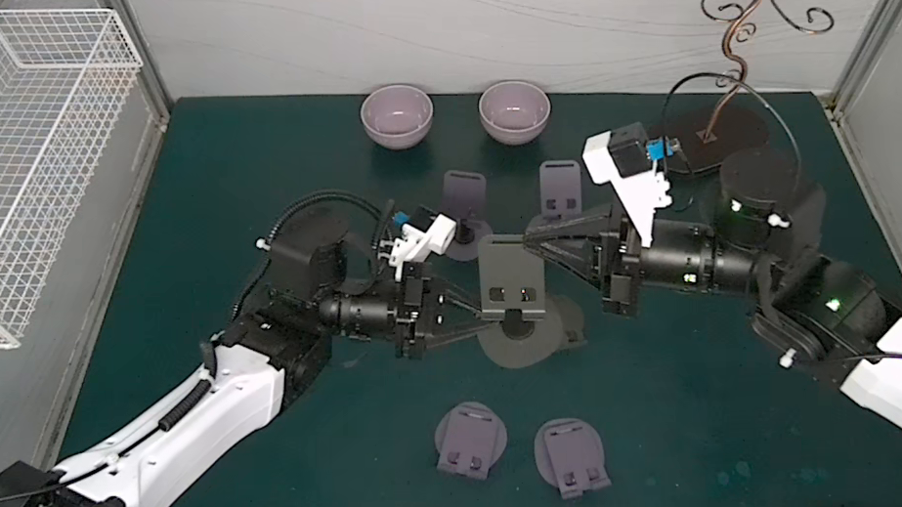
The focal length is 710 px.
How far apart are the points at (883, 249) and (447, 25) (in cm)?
74.6
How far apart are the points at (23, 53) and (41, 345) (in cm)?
38.0
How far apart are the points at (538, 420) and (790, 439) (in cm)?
30.8
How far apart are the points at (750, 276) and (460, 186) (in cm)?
52.1
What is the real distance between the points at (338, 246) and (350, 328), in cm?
9.0
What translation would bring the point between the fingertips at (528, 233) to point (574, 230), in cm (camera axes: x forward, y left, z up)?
-3.3, -3.6, 0.6
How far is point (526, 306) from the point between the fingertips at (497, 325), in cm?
6.5
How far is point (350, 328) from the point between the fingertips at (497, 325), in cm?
14.4
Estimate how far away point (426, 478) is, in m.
0.834
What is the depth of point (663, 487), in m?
0.831
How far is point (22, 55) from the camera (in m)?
0.816
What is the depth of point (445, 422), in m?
0.882
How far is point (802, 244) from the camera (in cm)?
51.4
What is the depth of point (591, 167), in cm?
55.3
